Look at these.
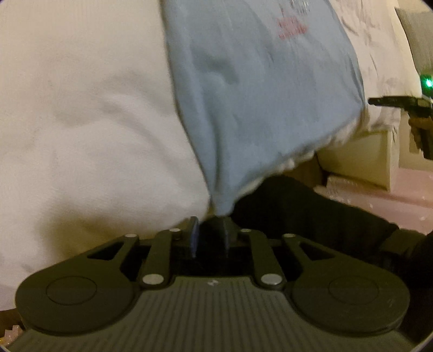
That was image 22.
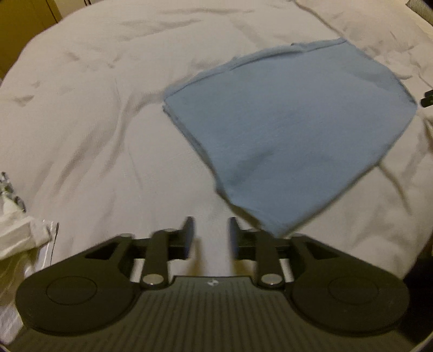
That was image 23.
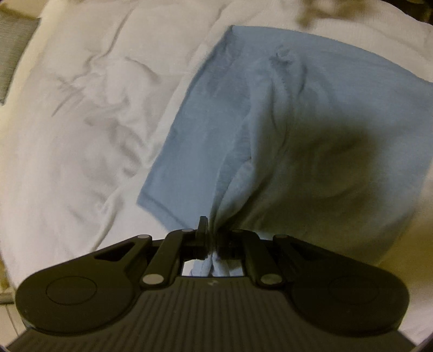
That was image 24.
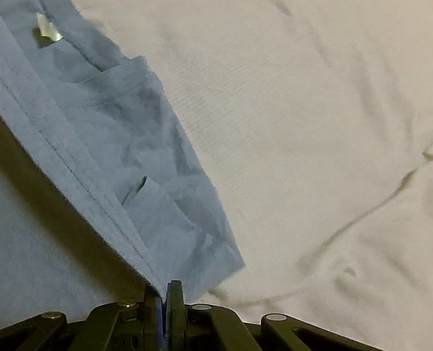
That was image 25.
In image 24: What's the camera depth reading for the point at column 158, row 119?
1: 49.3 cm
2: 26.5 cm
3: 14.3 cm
2

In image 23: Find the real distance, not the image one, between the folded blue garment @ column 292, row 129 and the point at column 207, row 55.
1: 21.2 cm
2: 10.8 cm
1

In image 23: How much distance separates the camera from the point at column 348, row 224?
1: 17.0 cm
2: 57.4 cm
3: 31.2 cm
1

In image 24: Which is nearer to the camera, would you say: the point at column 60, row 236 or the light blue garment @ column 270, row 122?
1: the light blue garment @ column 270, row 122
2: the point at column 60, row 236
1

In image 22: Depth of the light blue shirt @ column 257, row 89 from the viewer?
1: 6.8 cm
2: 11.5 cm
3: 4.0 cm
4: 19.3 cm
4

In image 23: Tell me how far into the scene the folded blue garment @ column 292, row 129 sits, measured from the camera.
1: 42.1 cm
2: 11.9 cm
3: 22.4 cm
3

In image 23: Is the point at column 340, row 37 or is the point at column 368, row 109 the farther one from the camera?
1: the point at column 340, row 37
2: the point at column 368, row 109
1

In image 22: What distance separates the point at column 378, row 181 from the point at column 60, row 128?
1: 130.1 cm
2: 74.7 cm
1

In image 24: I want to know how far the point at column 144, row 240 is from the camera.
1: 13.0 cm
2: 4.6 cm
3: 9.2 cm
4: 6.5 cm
3

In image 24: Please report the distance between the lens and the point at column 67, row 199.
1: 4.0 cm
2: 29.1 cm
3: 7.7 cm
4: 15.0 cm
2

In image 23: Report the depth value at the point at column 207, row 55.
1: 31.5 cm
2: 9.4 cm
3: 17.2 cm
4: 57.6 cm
1

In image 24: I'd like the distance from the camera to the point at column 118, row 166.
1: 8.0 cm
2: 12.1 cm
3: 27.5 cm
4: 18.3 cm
3

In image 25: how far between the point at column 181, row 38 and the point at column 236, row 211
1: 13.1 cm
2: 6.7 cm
1

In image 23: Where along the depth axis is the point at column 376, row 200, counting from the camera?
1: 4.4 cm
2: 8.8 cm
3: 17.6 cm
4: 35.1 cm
3

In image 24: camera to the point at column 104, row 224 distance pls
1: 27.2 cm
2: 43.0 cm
1

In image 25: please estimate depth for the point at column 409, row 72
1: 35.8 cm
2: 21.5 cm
1

